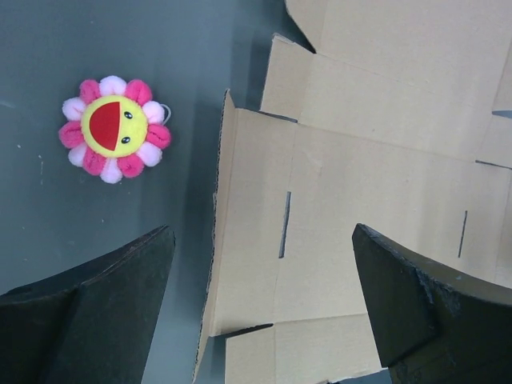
If you pan a magnifier upward starting at the photo's bottom edge, which of the pink flower plush located at 114,132 or the slit located at 289,194 does it pass over first?
Answer:
the slit
Viewing this photo upside down, on which side of the slit located at 289,194 does the pink flower plush located at 114,132 appear: left or right?
Answer:
right
If a push sent the slit located at 289,194 sliding toward the pink flower plush located at 114,132, which direction would it head from the camera's viewpoint, right or left?
Answer:
left
Taking image rows numbered from the bottom, is the row of the slit located at 289,194 minus the row of the pink flower plush located at 114,132 negative or positive?
Answer:
negative
